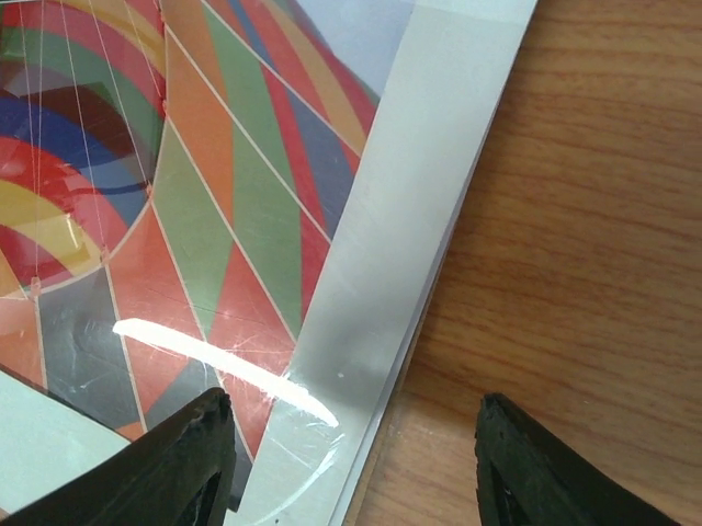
Q: Point (543, 488) — depth? [cm] No need to be exact. Number only.
A: 7
Q: Could you estimate how far point (414, 244) is from the camera? [cm] No need to be exact. Number only.
A: 10
Q: What distance separates point (566, 355) from the camera? [cm] No need to be exact. Number only.
A: 10
Q: Compute the depth of point (551, 395) in camera coordinates. [cm] No need to be exact. Number only.
A: 10
Q: Depth of point (475, 443) from the viewer? [cm] No need to be exact. Number only.
A: 10
